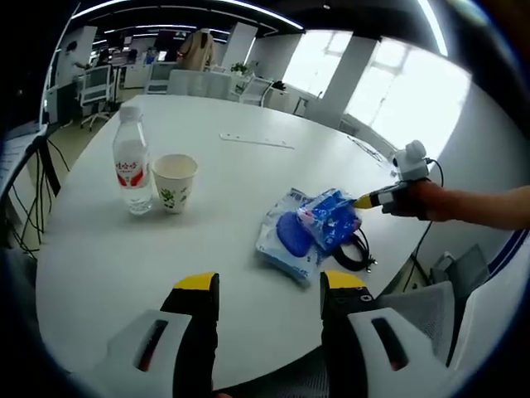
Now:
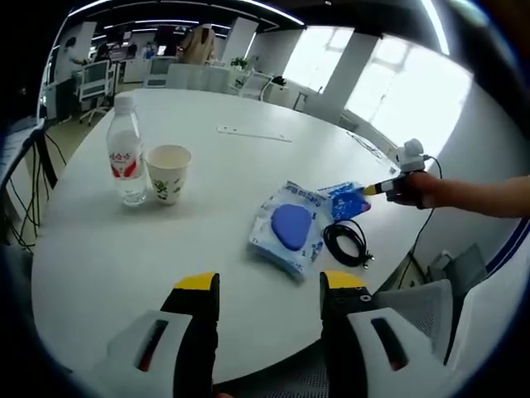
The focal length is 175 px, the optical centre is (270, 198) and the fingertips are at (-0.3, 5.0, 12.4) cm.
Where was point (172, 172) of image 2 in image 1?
[179, 181]
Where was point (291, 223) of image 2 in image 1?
[296, 230]
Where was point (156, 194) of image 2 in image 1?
[163, 203]
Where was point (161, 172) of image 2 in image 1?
[167, 181]
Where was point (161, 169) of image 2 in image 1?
[168, 179]
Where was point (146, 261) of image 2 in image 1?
[153, 269]
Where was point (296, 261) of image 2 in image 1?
[302, 267]
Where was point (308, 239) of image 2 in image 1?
[313, 245]
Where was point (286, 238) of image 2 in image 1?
[292, 245]
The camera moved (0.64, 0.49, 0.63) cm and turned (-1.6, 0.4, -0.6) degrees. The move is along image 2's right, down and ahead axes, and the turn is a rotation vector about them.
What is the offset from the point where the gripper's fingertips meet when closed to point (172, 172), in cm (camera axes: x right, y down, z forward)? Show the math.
In image 1: (179, 181)
Lens distortion: too large to triangulate
Depth ~ 21.3 cm
Right of the camera ~ -13.5 cm
Down from the camera ~ -3.6 cm
Offset = (right, down, depth) - fingertips = (-13.5, -3.6, 21.3) - (-0.3, 5.0, 12.4) = (-13.2, -8.6, 8.9) cm
Between the fingers? no
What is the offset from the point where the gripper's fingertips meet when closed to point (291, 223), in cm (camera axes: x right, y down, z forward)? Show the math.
In image 1: (296, 230)
Lens distortion: small
Without the rotation = (296, 230) rotated by (1.6, -0.4, 0.6) degrees = (294, 225)
Disparity in x = 294 - 291 = 3 px, too small to triangulate
Depth ~ 31.4 cm
Right of the camera ~ 3.9 cm
Down from the camera ~ 4.6 cm
Offset = (right, down, depth) - fingertips = (3.9, 4.6, 31.4) - (-0.3, 5.0, 12.4) = (4.2, -0.4, 19.0) cm
Between the fingers? no
